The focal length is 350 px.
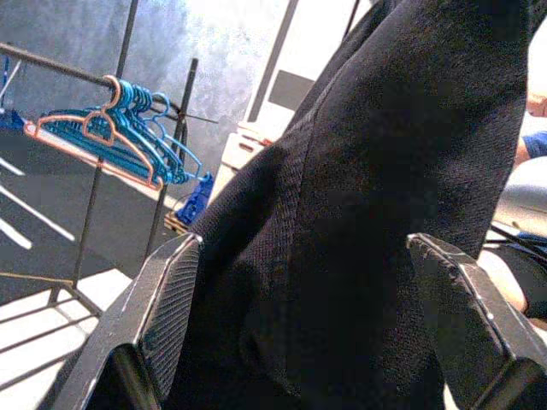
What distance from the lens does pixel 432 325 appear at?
9.0 centimetres

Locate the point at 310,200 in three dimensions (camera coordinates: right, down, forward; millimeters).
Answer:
(11, -1, 117)

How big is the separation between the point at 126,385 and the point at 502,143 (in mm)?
129

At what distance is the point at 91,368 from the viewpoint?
60mm

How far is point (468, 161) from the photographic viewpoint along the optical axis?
11.6 cm

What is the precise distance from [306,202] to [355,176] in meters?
0.02

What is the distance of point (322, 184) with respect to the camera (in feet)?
0.38

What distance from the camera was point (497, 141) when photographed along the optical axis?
4.60 inches

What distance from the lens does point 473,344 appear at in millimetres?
73

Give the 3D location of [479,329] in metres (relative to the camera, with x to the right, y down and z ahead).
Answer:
(0.042, 0.026, 0.072)

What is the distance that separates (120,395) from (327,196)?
0.258 feet

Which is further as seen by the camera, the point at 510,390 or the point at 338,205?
the point at 338,205

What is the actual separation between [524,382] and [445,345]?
0.02 m

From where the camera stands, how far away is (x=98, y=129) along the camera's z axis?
70.1cm

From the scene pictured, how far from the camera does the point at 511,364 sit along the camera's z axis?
6.4 centimetres

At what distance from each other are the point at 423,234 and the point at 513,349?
0.04 metres

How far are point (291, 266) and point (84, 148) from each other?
2.380 ft

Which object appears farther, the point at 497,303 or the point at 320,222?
the point at 320,222

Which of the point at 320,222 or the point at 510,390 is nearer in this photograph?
the point at 510,390

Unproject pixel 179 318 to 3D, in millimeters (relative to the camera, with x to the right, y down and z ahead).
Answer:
(-24, 28, 85)

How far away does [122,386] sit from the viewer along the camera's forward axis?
64 millimetres
